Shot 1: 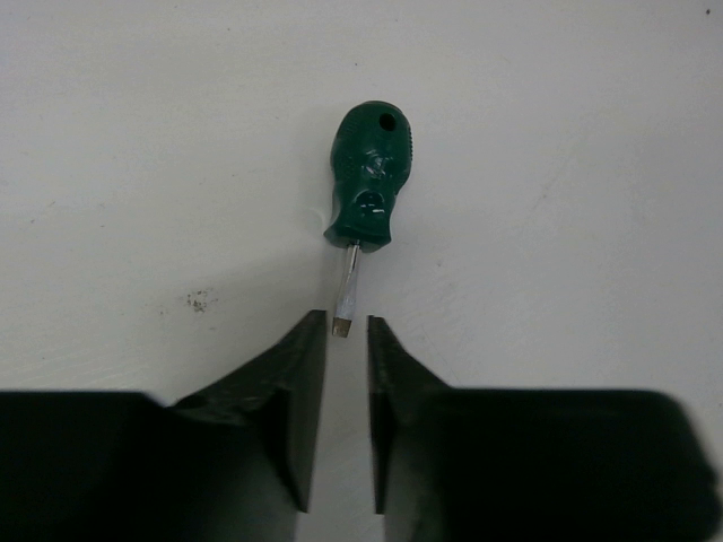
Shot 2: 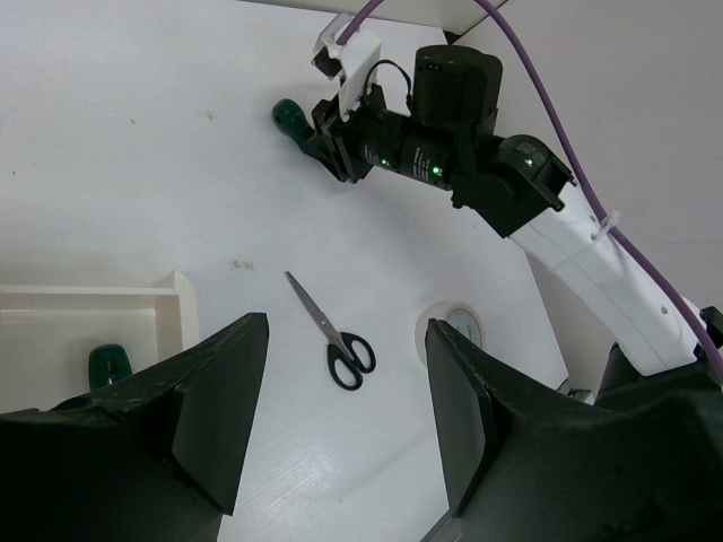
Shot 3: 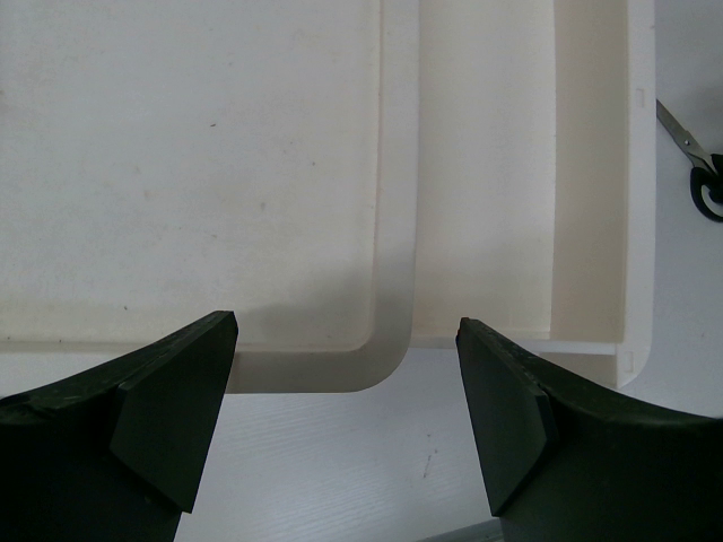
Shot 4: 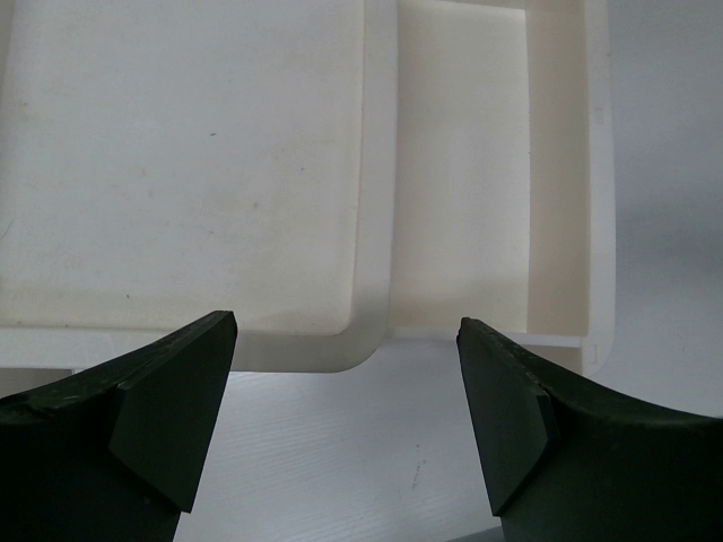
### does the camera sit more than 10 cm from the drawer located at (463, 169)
Yes.

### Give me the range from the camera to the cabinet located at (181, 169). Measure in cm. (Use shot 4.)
19.8 cm.

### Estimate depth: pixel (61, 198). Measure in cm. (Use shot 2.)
37.2 cm.

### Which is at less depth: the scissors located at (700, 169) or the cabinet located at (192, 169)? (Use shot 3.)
The cabinet.

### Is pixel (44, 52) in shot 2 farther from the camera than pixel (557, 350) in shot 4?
Yes.

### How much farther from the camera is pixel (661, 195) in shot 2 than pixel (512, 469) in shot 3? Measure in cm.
59.9 cm.

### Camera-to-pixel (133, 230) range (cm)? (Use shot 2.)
40.4 cm.

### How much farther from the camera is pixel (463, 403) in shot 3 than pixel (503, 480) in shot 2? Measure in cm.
34.2 cm.

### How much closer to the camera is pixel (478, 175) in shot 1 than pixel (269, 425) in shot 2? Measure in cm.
22.4 cm.

